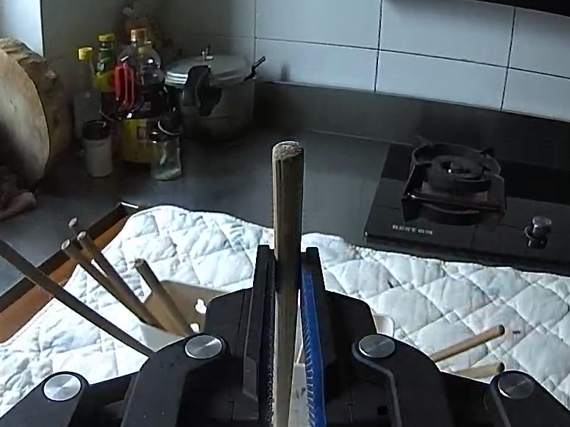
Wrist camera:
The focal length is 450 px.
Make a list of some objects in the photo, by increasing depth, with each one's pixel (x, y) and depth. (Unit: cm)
1. glass jar: [97, 140], 86.8 cm
2. glass jar: [166, 164], 89.6 cm
3. metal pot: [215, 94], 98.9 cm

